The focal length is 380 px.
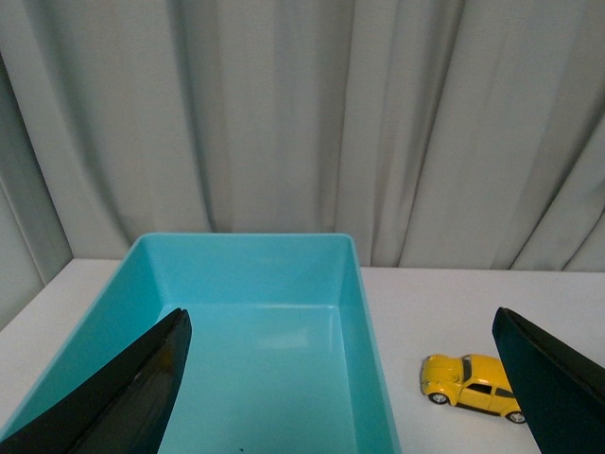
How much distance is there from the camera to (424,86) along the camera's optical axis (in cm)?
41.2

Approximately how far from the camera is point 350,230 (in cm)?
49.9

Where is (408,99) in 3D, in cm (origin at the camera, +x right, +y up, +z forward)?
(11.6, 14.5, 41.0)

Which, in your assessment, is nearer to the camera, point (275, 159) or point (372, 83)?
point (372, 83)

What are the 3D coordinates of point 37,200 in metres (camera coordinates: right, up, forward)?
(-0.339, 0.040, 0.479)

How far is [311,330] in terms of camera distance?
43.5cm

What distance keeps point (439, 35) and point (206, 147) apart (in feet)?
0.93

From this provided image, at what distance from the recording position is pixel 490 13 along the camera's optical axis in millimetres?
348

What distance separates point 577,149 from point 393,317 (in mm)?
292

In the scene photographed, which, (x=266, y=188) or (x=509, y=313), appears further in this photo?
(x=266, y=188)

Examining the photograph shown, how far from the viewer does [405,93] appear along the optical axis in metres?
0.40

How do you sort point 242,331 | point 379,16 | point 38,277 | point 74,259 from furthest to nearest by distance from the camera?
1. point 74,259
2. point 38,277
3. point 242,331
4. point 379,16

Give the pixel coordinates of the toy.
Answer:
(473, 386)

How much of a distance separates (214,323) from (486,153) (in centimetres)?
37.0

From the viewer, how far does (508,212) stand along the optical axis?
473 mm

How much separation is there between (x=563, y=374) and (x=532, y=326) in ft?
0.05

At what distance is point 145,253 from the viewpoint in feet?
1.38

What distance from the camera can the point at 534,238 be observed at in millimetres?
502
